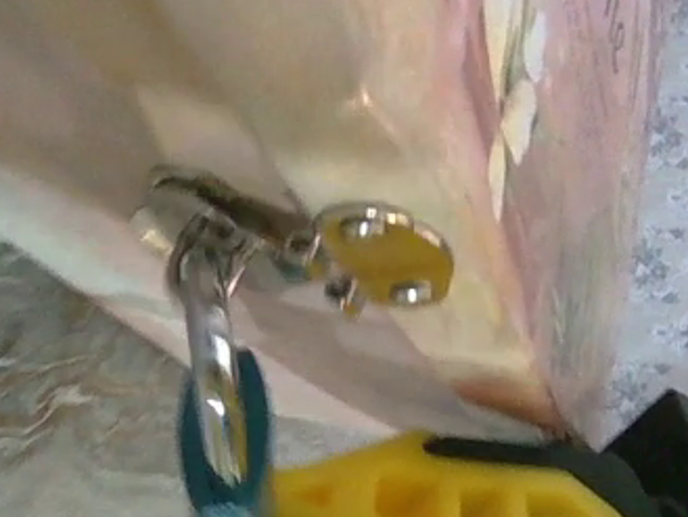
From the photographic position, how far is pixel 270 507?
0.11 m

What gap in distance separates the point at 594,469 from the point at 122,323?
3.65 inches

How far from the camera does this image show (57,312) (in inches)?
5.81

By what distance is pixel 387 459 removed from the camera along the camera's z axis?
13.0 cm

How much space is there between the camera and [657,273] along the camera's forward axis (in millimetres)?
701

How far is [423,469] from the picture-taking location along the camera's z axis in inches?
5.11

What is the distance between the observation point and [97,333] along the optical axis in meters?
0.16

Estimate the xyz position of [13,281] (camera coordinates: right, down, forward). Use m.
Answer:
(-0.056, 0.004, 0.138)

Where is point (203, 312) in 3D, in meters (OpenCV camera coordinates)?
(-0.016, 0.006, 0.093)

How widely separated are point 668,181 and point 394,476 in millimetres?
648

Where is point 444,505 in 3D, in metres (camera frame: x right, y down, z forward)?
(0.015, 0.038, 0.124)

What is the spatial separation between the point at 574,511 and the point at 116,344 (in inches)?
3.58

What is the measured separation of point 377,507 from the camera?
127 mm

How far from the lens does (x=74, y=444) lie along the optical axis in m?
0.15

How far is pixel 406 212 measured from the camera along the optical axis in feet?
0.27

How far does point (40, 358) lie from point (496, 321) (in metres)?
0.09
